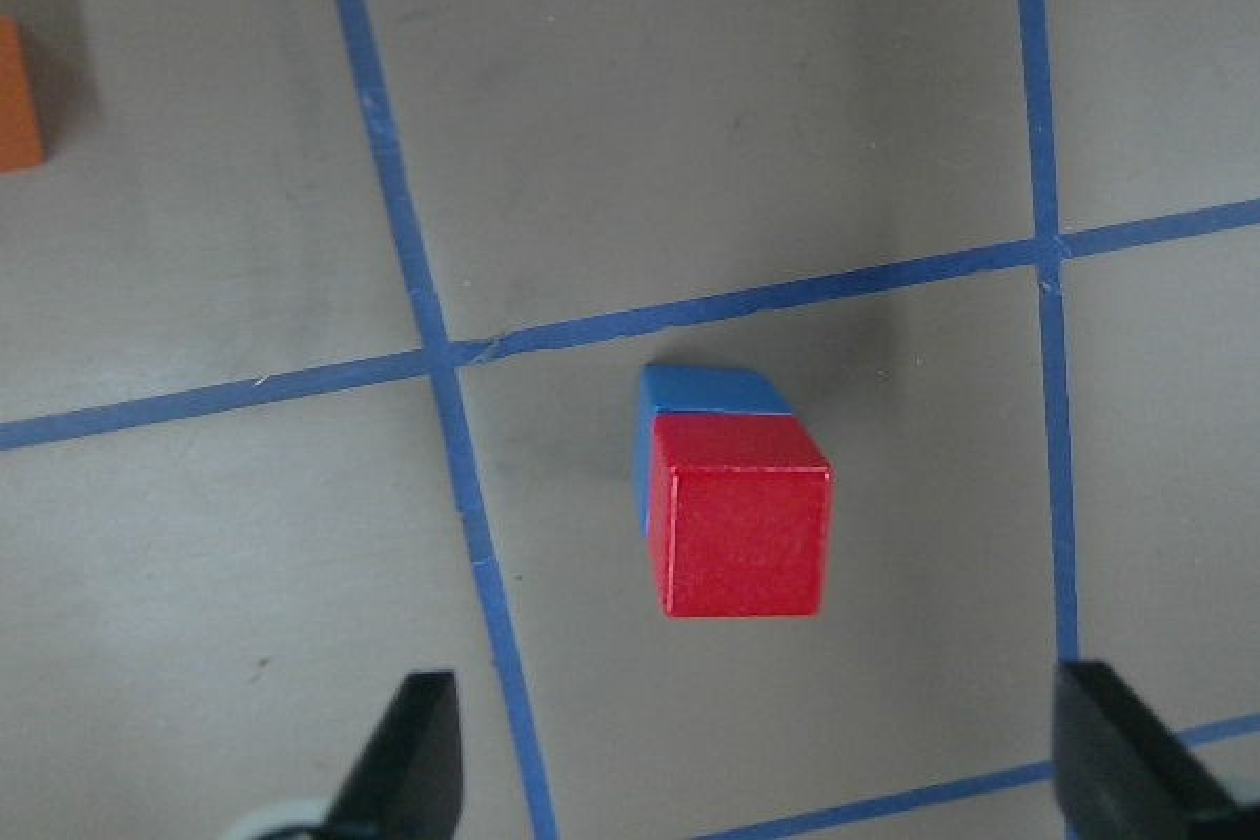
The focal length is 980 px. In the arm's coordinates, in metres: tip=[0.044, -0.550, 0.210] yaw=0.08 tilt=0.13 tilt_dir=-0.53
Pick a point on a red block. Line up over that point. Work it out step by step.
Red block: at (741, 487)
Going straight down, the gripper lands at: (665, 438)
Error right in the picture ≈ 0.020 m
Error up in the picture ≈ -0.010 m
Picture right, in the arm's axes = (cos(yaw), sin(yaw)) = (cos(0.08), sin(0.08)) = (0.997, 0.080)
Picture up, in the arm's axes = (-sin(yaw), cos(yaw)) = (-0.080, 0.997)
Move = error right × picture right + error up × picture up = 0.020 × (0.997, 0.080) + (-0.010) × (-0.080, 0.997) = (0.021, -0.008) m
Target = tip + move = (0.044, -0.550) + (0.021, -0.008) = (0.065, -0.558) m
Length of the move = √(0.021² + (-0.008)²) = 0.022 m
Lined up before moving (within 0.02 m)? 0.022 ≥ 0.02, so no
